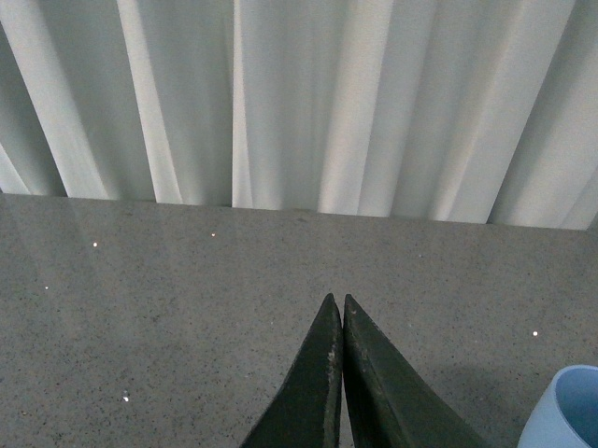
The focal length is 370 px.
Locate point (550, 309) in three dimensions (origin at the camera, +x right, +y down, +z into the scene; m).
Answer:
(0.319, 0.101, 0.467)

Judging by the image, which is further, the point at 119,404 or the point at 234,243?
the point at 234,243

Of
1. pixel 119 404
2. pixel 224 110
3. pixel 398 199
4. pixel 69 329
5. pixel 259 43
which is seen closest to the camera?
pixel 119 404

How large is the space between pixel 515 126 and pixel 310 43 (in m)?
0.310

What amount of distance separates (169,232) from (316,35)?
35.6cm

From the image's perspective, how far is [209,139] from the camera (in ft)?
1.982

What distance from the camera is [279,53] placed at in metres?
0.495

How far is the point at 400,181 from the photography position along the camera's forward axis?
24.01 inches

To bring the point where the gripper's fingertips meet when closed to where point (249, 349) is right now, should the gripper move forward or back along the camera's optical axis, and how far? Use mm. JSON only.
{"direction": "forward", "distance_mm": 299}

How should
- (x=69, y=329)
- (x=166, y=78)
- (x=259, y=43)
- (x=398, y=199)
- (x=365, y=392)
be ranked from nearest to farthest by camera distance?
(x=365, y=392) < (x=69, y=329) < (x=259, y=43) < (x=166, y=78) < (x=398, y=199)

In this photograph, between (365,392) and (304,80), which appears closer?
(365,392)

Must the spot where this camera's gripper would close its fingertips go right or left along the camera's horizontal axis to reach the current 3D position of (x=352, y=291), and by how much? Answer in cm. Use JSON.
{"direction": "right", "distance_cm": 6.1}

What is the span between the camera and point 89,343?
397 millimetres

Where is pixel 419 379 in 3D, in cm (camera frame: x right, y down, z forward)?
(2.2, 2.8, 6.9)

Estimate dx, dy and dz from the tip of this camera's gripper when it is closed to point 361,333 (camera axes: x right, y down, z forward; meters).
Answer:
(0.005, 0.001, -0.020)

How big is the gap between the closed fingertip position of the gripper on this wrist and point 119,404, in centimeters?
32.7

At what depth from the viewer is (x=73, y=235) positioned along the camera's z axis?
0.568 meters

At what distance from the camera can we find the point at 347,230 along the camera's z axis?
1.986ft

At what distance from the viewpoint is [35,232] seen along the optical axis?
57.0 cm

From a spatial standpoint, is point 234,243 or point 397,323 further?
point 234,243

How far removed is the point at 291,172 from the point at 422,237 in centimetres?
23.6

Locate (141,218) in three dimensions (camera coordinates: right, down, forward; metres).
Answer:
(-0.258, -0.017, 0.612)

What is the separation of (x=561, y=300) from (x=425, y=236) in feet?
0.649

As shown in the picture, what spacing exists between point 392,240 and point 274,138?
0.793 feet

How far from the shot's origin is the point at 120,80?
54.7 cm

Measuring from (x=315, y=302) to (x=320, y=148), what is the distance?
0.825 feet

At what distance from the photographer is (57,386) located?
35.4cm
